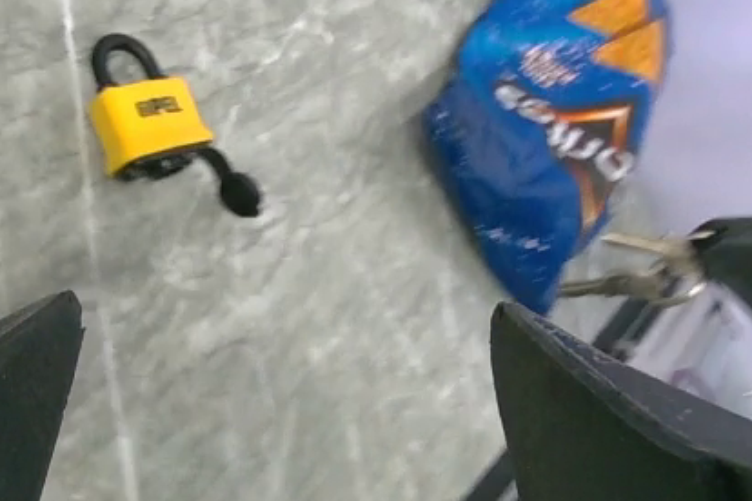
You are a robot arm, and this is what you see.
Could a small leftward step, from the camera's view, help line the gripper up with the yellow padlock?
yes

If the goal is to get the yellow padlock farther from the photo's vertical midline, should I tap its left or right side?
right

